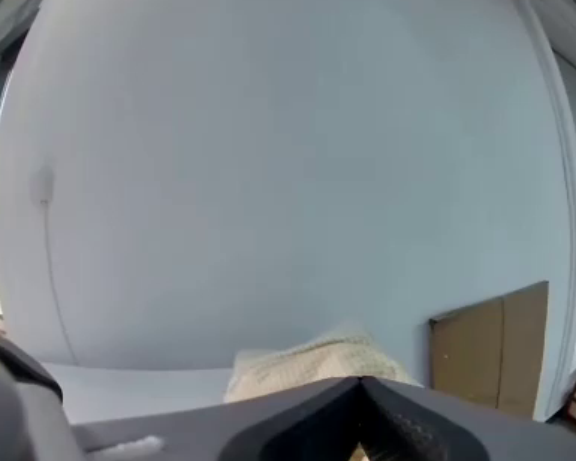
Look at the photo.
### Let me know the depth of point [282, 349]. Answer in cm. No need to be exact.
About 51 cm.

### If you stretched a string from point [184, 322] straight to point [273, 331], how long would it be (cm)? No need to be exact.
About 21 cm.

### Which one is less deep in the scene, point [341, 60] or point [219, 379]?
Point [219, 379].

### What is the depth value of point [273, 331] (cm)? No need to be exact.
About 51 cm.

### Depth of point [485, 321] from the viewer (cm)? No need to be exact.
About 46 cm.

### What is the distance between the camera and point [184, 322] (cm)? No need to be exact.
About 52 cm.

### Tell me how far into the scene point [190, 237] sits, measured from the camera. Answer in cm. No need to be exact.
About 53 cm.

